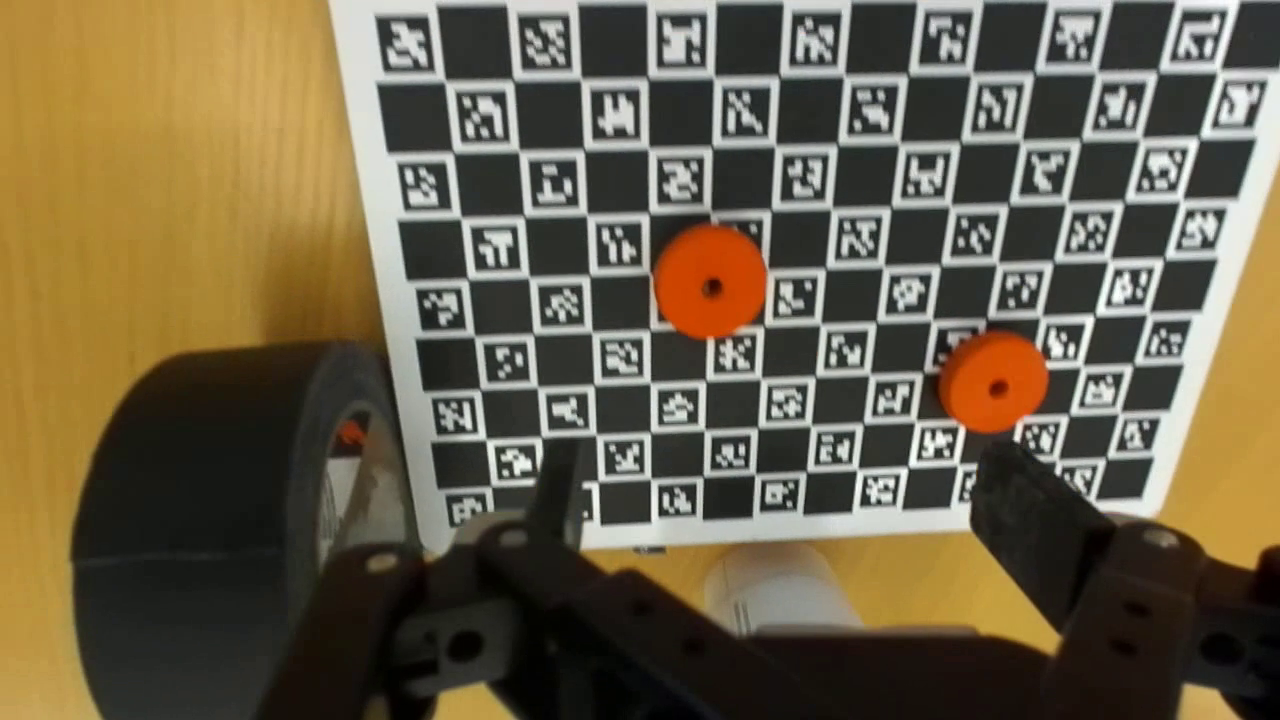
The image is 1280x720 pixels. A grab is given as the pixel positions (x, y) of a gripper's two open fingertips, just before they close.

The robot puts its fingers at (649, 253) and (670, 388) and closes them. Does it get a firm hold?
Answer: No

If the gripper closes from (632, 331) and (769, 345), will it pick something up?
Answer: No

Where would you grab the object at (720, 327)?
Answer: [[629, 316], [788, 234]]

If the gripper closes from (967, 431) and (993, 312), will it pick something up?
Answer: Yes

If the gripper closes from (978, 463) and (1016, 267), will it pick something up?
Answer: Yes

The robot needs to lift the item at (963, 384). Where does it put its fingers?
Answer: [[924, 432], [1047, 314]]

